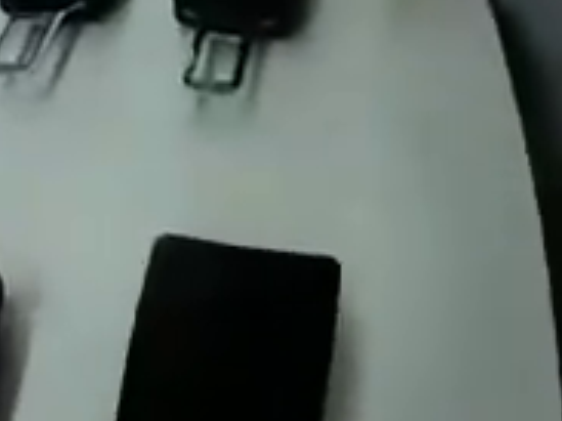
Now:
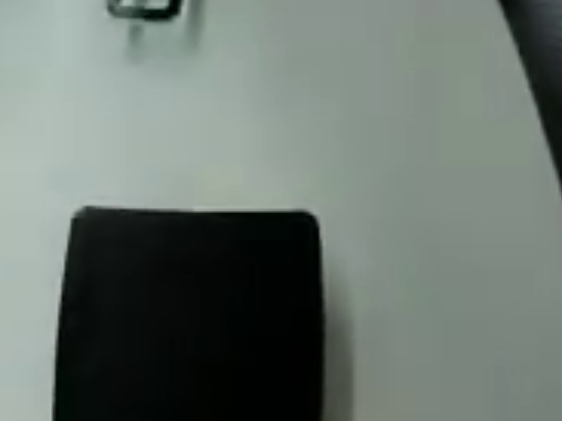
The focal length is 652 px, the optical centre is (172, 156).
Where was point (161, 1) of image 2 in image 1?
[226, 75]
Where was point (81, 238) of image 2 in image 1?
[159, 258]
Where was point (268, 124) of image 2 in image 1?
[309, 185]
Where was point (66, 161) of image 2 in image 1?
[141, 201]
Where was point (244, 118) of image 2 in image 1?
[290, 178]
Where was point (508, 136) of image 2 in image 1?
[510, 209]
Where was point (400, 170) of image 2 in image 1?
[415, 231]
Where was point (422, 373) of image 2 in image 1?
[414, 396]
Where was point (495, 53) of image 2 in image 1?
[509, 136]
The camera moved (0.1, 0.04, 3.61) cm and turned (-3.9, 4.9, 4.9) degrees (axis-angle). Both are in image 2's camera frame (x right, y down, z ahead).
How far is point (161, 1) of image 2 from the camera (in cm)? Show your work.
In image 1: (226, 75)
Lens distortion: small
Without the rotation = (226, 75) rotated by (3.9, -4.9, -4.9) degrees = (161, 28)
Shift in y = 28 − 1 = 27 px
Pixels from centre = 28 − 156 = -128 px
Depth = (focal length × move down − pixels from centre × move ahead) ÷ shift = (652 × 0.04 − (-128) × 3.61) ÷ 27 = (26.08 − (-462.08)) ÷ 27 = 488.16 ÷ 27 = 18.1 cm
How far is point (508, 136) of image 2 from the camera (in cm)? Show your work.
In image 1: (510, 209)
Lens distortion: too large to triangulate
Depth by eye ≈ 15.9 cm
